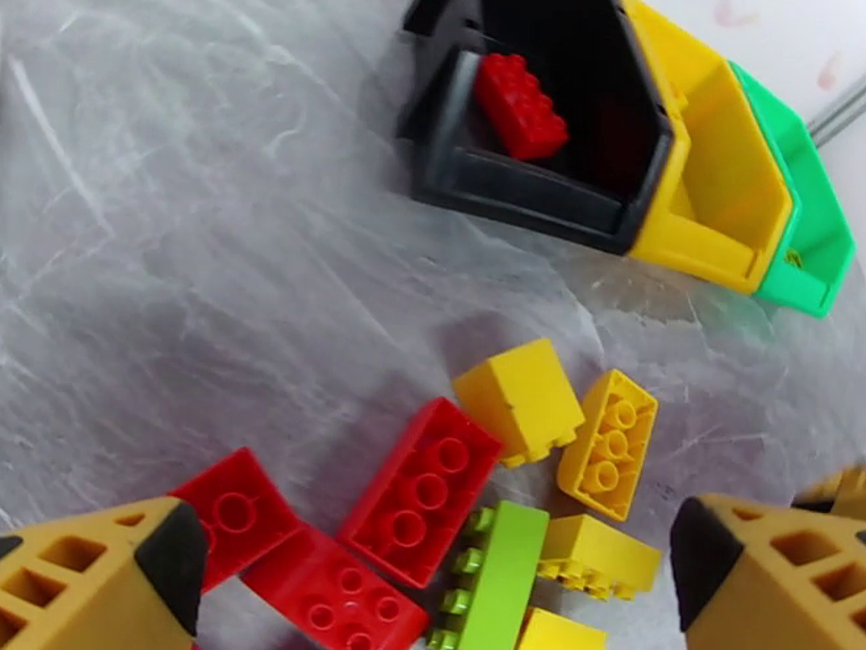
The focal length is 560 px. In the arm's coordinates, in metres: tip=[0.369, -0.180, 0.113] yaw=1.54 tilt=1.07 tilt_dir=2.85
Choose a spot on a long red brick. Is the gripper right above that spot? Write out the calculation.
Long red brick: at (420, 490)
Going straight down, the gripper lands at: (326, 540)
Offset right in the image ≈ 0.032 m
Offset up in the image ≈ 0.021 m
Image right, in the arm's axes = (cos(yaw), sin(yaw)) = (cos(1.54), sin(1.54)) = (0.031, 1.000)
Image up, in the arm's axes = (-sin(yaw), cos(yaw)) = (-1.000, 0.031)
Move = offset right * image right + offset up * image up = 0.032 * (0.031, 1.000) + 0.021 * (-1.000, 0.031) = (-0.020, 0.033) m
Goal = tip + move = (0.369, -0.180) + (-0.020, 0.033) = (0.349, -0.147) m
Distance to move = sqrt((-0.020)^2 + 0.033^2) = 0.039 m
Lined up (within 0.02 m)? 0.039 >= 0.02, so no
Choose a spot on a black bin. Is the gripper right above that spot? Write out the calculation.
Black bin: at (549, 205)
Going straight down, the gripper lands at: (326, 540)
Offset right in the image ≈ 0.087 m
Offset up in the image ≈ 0.147 m
Image right, in the arm's axes = (cos(yaw), sin(yaw)) = (cos(1.54), sin(1.54)) = (0.031, 1.000)
Image up, in the arm's axes = (-sin(yaw), cos(yaw)) = (-1.000, 0.031)
Move = offset right * image right + offset up * image up = 0.087 * (0.031, 1.000) + 0.147 * (-1.000, 0.031) = (-0.144, 0.092) m
Goal = tip + move = (0.369, -0.180) + (-0.144, 0.092) = (0.225, -0.088) m
Distance to move = sqrt((-0.144)^2 + 0.092^2) = 0.171 m
Lined up (within 0.02 m)? 0.171 >= 0.02, so no
